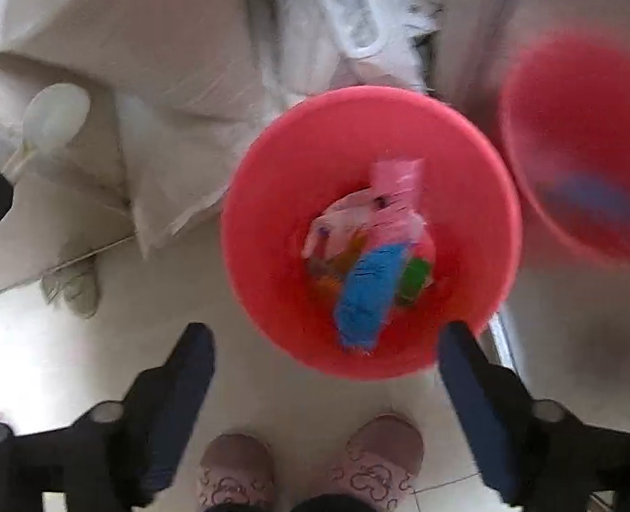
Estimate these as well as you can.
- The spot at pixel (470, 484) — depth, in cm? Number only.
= 47.8
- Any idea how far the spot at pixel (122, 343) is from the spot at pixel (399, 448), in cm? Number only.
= 42.1
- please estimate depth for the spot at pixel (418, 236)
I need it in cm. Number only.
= 49.0
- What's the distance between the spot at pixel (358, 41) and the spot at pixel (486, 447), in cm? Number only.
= 31.2
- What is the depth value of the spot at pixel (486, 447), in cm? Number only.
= 8.0
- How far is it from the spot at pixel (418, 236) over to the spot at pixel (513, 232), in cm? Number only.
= 22.5
